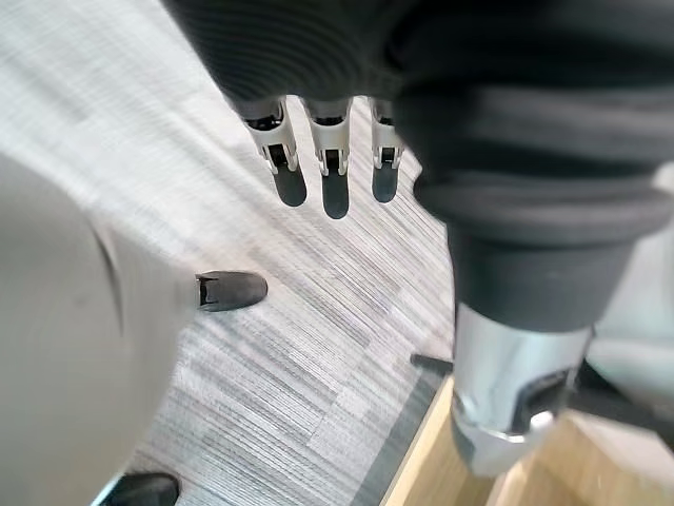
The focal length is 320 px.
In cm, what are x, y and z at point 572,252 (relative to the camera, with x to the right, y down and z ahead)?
(3.8, -0.1, 5.3)

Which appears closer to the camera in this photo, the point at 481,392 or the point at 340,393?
the point at 481,392

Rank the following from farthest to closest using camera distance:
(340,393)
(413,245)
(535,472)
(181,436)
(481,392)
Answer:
(413,245) → (340,393) → (181,436) → (535,472) → (481,392)

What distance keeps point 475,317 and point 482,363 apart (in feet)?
0.037

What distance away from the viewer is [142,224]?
19.36 inches

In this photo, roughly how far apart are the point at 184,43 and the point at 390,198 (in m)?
0.572

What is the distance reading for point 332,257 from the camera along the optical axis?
614mm

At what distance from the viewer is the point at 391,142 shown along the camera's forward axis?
131 mm

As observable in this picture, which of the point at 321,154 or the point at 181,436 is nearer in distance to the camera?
the point at 321,154

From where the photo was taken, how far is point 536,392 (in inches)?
2.64

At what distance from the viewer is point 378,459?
609 mm

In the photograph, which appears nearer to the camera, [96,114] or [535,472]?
[535,472]

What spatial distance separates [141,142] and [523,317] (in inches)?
23.68

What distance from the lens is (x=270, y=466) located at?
0.530m

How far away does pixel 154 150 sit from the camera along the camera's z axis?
50.9 centimetres

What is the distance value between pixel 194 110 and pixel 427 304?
1.892 feet

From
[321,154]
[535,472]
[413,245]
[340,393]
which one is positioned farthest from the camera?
[413,245]

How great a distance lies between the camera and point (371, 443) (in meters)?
0.607

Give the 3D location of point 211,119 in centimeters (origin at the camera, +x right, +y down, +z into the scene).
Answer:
(-23.2, -24.3, 54.9)

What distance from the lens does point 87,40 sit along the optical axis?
49.4 cm

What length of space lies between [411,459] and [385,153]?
0.549 metres

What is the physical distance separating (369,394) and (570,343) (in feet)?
1.984

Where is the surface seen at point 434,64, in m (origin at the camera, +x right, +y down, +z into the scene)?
(0.013, -0.029, 0.047)
